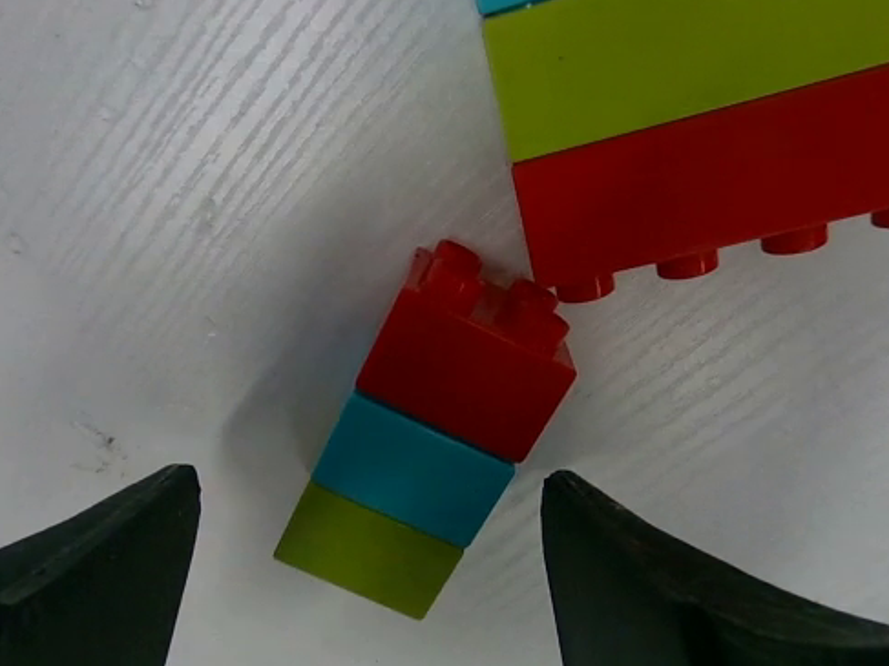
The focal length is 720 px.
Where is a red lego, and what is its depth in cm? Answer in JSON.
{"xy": [468, 356], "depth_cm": 11.5}
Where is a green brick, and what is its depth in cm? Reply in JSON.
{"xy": [344, 542], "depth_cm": 13.2}
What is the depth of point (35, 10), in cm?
12.9
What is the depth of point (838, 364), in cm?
13.9
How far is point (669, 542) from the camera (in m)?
0.102
